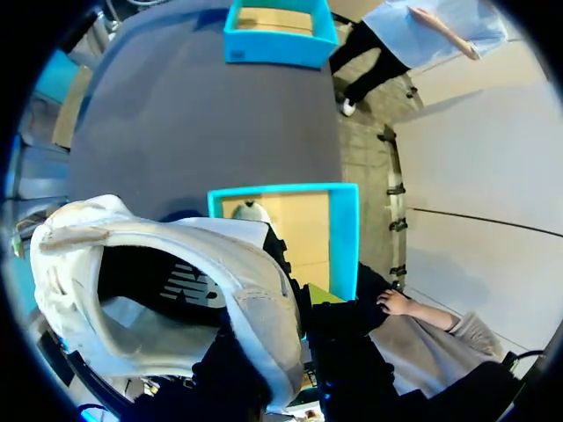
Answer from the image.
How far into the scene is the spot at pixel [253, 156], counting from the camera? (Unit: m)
0.449 meters

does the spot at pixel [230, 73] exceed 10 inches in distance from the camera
yep

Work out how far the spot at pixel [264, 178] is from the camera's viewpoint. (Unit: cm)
46.4 centimeters

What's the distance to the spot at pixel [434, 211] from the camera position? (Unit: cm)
114.9 centimeters

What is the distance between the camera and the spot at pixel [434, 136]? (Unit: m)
0.960 meters

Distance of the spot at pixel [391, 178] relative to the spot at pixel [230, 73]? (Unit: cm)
156.5 centimeters

